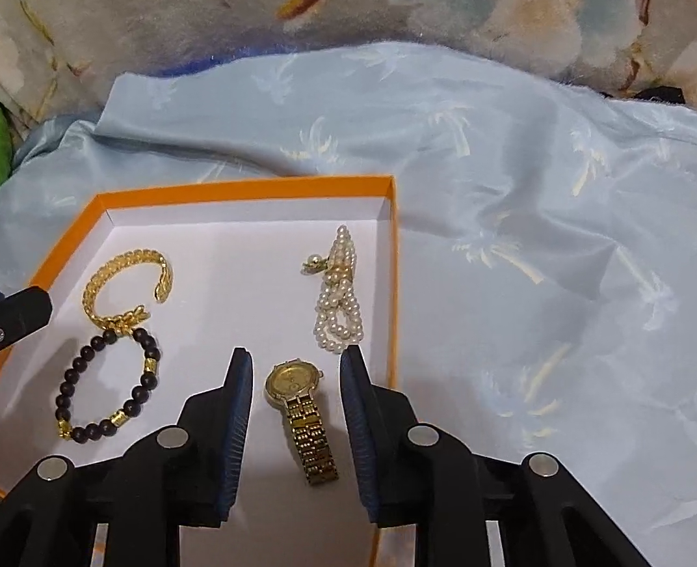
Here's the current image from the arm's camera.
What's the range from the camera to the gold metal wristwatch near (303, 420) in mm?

I'd estimate 147 millimeters.

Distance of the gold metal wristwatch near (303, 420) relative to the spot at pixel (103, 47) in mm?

The distance is about 394 millimeters.

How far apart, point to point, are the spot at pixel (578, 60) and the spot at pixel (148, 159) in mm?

I'd say 378 millimeters.

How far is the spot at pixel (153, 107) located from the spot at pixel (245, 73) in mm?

approx 85 millimeters

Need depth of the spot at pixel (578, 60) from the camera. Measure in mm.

The camera is 266 millimeters from the spot at pixel (578, 60).

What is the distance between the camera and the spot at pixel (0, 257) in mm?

It's about 236 millimeters away.

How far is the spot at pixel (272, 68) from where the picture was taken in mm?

It's roughly 283 millimeters from the lens.

